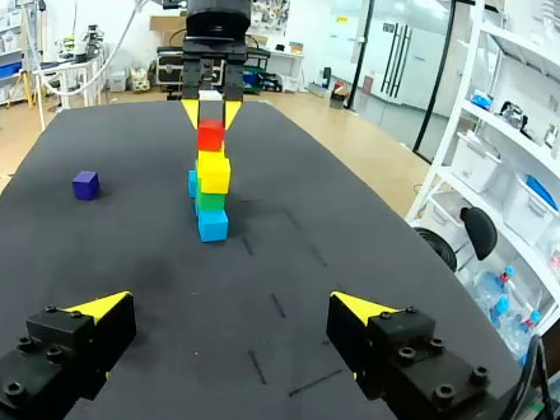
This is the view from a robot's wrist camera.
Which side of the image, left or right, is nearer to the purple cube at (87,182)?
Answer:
Left.
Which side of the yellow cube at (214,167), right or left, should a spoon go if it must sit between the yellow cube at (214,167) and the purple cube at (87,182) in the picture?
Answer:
Left.
